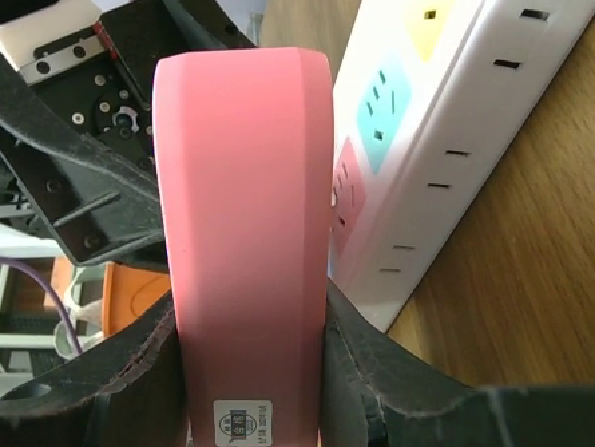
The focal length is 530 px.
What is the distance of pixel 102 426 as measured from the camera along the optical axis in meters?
0.062

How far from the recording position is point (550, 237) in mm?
139

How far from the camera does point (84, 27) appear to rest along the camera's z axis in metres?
0.270

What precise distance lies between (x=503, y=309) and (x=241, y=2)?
0.571m

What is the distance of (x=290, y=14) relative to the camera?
1.506 ft

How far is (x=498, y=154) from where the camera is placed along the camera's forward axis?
0.524 feet

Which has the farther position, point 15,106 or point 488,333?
point 15,106

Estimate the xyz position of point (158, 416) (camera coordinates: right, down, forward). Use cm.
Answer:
(-2.4, 3.3, 9.0)

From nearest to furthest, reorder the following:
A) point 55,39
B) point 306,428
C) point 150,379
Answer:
point 150,379, point 306,428, point 55,39

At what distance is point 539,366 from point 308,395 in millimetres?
66

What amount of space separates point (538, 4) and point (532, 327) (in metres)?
0.082

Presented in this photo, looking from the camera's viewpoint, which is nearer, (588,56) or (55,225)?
(588,56)

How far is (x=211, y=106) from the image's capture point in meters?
0.087

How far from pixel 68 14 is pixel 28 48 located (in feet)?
0.099

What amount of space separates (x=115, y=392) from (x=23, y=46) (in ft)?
0.787

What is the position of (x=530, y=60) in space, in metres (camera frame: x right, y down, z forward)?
(0.059, -0.042, 0.137)

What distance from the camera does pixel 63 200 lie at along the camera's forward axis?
23.3 centimetres

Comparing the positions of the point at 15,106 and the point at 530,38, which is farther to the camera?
the point at 15,106

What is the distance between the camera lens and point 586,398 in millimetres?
34

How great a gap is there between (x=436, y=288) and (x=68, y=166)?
0.160 metres

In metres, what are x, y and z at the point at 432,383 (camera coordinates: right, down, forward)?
(0.019, 0.023, 0.076)

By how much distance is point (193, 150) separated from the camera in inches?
3.47

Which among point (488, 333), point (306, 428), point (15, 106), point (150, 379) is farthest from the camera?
point (15, 106)
